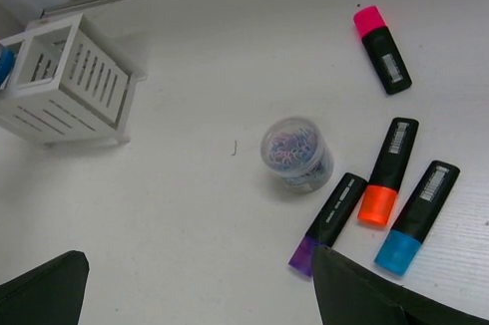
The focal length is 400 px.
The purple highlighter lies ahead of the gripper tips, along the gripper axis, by 0.146 m.
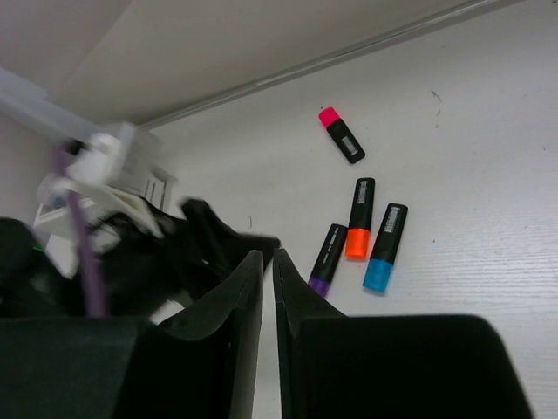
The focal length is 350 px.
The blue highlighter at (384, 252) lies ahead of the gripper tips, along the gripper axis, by 0.130 m.
